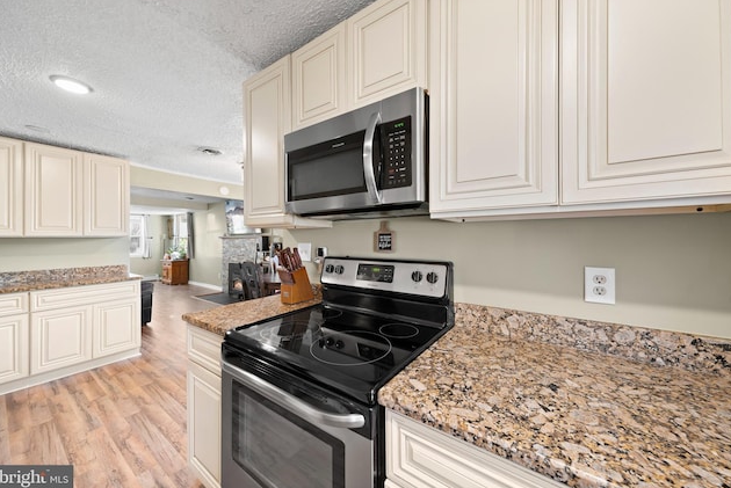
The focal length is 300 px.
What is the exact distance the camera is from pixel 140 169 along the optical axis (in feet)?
12.7

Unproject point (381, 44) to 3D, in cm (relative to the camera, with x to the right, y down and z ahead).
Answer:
(6, -76, 114)

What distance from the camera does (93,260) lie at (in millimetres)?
3395

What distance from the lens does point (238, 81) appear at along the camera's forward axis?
6.12 ft

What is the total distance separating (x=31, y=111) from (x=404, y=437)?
331 cm

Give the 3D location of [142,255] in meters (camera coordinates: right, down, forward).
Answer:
(-7.20, 0.37, 9.59)

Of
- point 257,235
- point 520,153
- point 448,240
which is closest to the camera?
point 520,153

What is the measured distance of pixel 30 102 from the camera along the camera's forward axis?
2.06 metres

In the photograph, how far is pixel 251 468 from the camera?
1114 millimetres

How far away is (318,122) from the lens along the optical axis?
1.34 meters

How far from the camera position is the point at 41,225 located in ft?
9.09

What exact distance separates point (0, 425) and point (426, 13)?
3537 mm

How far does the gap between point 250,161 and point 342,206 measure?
2.54ft

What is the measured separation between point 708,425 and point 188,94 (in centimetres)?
272

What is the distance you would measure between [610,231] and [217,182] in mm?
5249

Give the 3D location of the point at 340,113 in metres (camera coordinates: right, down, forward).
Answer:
(-0.11, -0.56, 1.27)

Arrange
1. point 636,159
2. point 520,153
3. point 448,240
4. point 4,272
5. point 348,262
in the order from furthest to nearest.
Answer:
point 4,272 > point 348,262 > point 448,240 > point 520,153 > point 636,159

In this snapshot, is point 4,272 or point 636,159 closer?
point 636,159

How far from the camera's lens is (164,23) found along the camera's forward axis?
1.33m

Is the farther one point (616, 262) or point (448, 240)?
point (448, 240)

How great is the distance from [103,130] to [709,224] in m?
3.80

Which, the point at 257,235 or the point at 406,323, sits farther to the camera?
the point at 257,235

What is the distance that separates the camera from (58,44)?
4.78 feet
